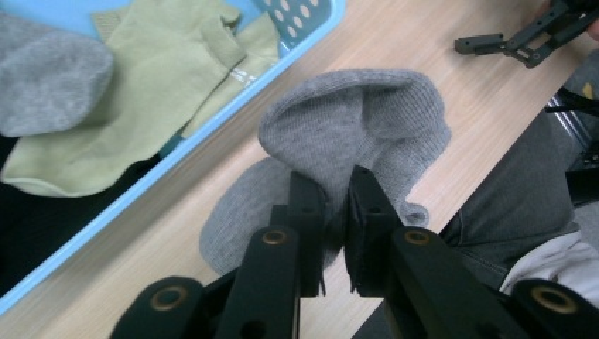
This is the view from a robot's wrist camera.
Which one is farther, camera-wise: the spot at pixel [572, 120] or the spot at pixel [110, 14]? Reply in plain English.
That's the spot at pixel [572, 120].

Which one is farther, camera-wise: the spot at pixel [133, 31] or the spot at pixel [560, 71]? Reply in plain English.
That's the spot at pixel [560, 71].

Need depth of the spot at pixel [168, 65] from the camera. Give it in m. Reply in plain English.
That's 0.223 m.

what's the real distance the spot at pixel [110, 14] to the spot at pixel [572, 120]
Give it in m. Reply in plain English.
I get 1.721 m.

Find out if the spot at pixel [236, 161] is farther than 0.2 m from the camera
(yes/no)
Yes

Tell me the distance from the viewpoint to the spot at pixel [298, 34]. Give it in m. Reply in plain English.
I'd say 0.231 m.

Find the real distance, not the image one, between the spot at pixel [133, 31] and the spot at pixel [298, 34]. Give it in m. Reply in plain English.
Estimated: 0.119 m.

